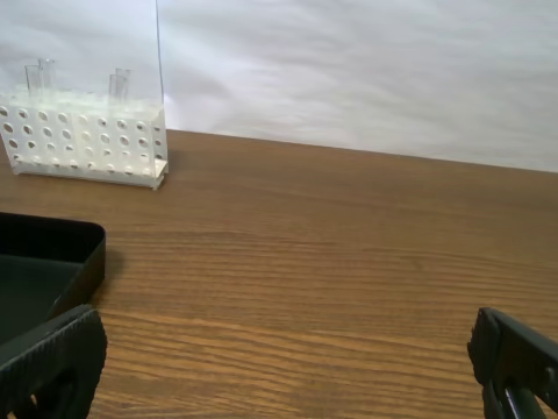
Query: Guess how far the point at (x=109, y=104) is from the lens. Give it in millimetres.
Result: 451
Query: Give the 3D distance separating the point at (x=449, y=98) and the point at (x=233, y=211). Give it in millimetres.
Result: 391
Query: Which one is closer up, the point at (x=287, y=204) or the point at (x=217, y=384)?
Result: point at (x=217, y=384)
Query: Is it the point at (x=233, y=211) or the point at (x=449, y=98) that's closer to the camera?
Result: point at (x=233, y=211)
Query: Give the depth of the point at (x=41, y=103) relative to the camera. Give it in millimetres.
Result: 442
